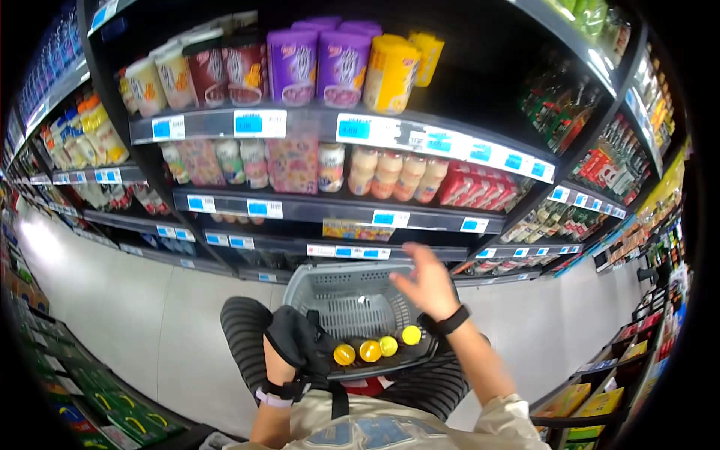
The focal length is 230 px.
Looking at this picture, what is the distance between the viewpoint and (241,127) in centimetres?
28.7

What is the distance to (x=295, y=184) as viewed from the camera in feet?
1.506

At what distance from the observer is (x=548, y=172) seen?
327mm

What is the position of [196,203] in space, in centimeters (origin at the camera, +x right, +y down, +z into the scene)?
(-35.7, -2.1, 45.6)

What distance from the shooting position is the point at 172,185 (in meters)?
0.445

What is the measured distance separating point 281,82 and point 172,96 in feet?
0.632

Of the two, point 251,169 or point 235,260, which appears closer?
point 251,169

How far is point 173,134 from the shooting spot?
27.7 cm

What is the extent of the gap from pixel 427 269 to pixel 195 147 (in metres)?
0.477

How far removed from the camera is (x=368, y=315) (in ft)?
3.076

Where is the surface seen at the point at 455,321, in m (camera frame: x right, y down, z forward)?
(0.162, 0.164, 0.291)

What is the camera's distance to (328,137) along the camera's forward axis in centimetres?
35.7

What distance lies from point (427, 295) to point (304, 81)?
0.349 metres

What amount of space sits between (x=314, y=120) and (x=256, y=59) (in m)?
0.127

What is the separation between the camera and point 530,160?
315mm

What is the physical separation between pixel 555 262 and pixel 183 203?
1839mm

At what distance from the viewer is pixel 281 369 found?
27.9cm

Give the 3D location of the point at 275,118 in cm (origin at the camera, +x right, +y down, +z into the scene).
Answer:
(-9.9, -12.8, 28.7)

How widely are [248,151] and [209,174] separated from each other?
0.134 m
